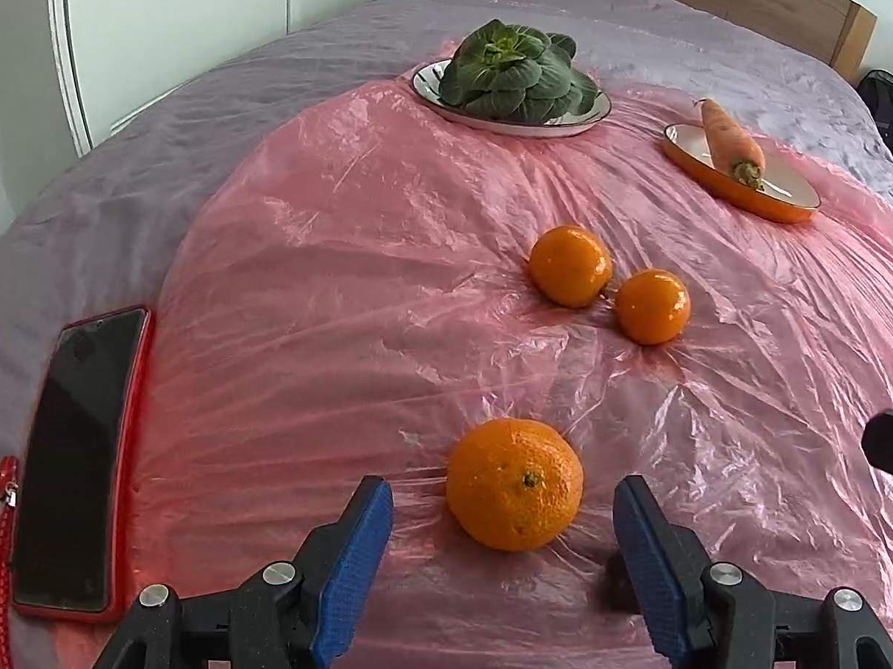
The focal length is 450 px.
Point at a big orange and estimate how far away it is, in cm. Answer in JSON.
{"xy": [515, 476], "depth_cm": 13.0}
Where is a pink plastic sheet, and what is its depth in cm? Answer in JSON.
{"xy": [348, 308], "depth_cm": 18.2}
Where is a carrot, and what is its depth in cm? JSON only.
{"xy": [736, 152], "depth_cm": 31.6}
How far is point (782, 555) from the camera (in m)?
0.144
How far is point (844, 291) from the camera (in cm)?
25.6
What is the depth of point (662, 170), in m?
0.319
